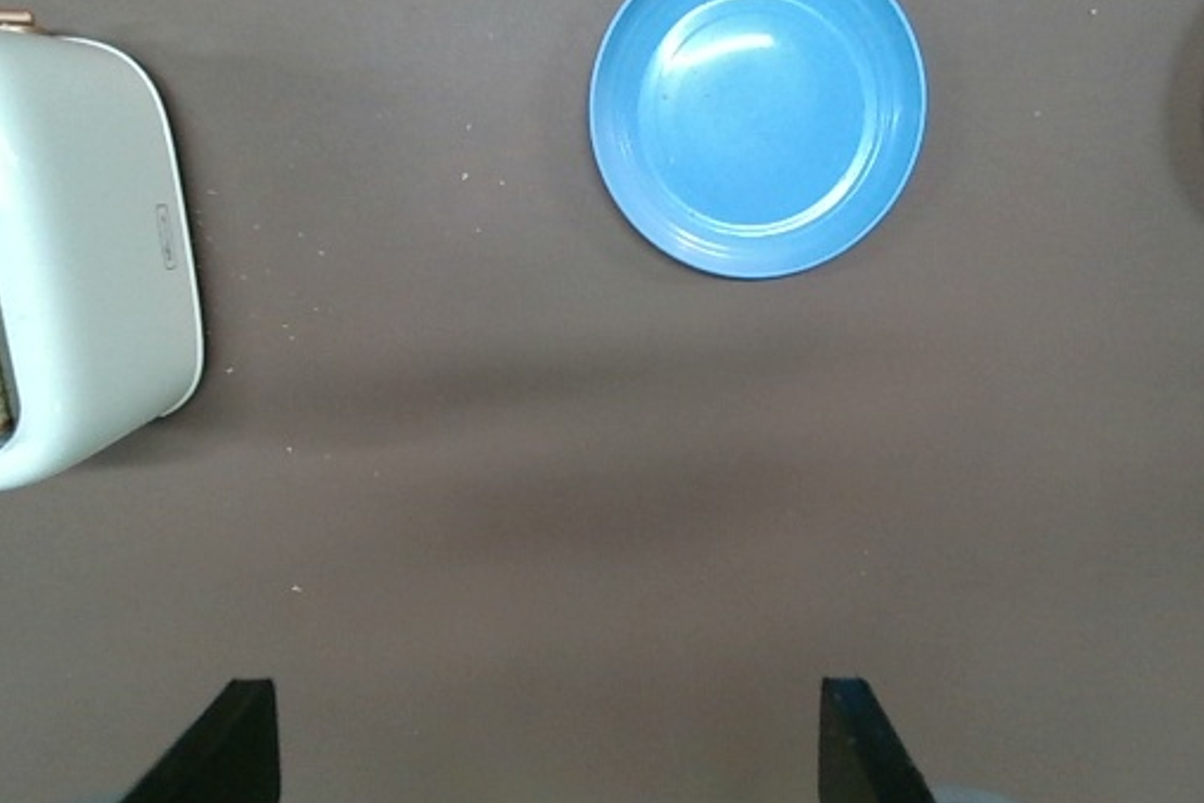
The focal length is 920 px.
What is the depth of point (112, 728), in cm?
65.5
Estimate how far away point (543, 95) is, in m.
0.56
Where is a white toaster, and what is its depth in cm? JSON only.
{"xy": [84, 242], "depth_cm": 44.9}
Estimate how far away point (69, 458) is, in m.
0.46
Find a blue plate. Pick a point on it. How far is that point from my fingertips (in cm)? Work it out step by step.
Where the fingertips would meet: at (552, 693), depth ≈ 16.4 cm
Blue plate: at (759, 103), depth ≈ 55.7 cm
Forward = object depth - fingertip depth = 55.7 - 16.4 = 39.3 cm
Right of the fingertips ≈ 10.1 cm
Down from the fingertips ≈ -21.0 cm
Straight-line distance = √(forward² + right² + down²) = √(39.3² + 10.1² + (-21.0)²) = 45.7 cm
